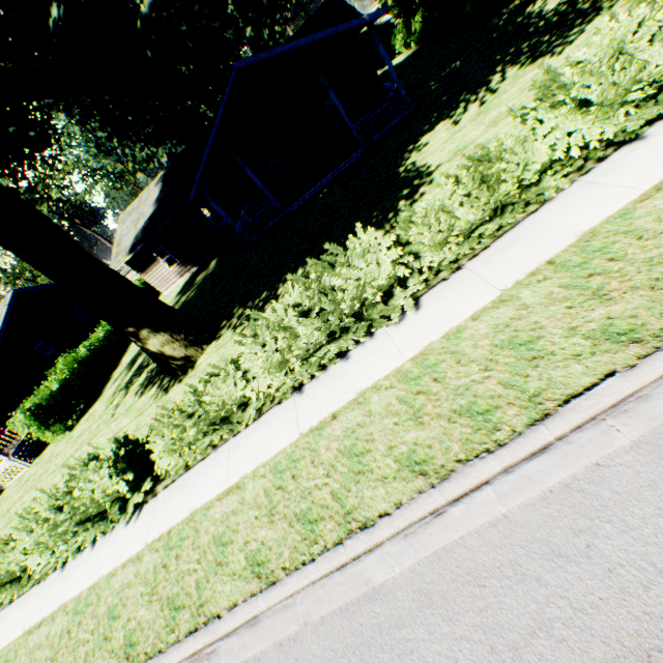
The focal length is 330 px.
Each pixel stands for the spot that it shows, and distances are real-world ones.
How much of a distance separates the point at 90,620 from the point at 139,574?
1.26 m

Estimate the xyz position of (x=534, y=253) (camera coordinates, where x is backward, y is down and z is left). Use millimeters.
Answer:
(-5078, -1198, -3102)

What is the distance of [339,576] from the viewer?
12.9 feet

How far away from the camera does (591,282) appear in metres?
4.18

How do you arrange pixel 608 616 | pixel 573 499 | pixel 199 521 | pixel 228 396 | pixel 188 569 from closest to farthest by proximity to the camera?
1. pixel 608 616
2. pixel 573 499
3. pixel 188 569
4. pixel 199 521
5. pixel 228 396

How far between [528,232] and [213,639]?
7.52 m

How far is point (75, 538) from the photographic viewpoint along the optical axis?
7.80 metres

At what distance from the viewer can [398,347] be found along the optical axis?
18.4 feet

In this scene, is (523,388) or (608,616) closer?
(608,616)

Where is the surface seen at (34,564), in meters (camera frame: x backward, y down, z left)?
(-8.02, 5.62, 7.18)

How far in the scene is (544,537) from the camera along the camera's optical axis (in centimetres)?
301

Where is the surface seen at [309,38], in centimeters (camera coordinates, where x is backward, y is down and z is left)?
(-1268, -1119, 85)

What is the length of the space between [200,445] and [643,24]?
10985 millimetres

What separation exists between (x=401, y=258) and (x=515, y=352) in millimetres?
2604

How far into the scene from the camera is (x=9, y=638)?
24.5 ft

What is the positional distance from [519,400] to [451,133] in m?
9.84

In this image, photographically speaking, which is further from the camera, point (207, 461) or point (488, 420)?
point (207, 461)

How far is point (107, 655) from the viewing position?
529 cm

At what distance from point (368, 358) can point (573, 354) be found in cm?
301

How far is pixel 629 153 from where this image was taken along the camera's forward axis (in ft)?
16.9

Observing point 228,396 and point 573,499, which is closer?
point 573,499

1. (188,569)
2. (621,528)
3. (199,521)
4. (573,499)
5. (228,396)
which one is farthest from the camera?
(228,396)

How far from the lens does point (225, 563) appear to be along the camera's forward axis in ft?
16.3
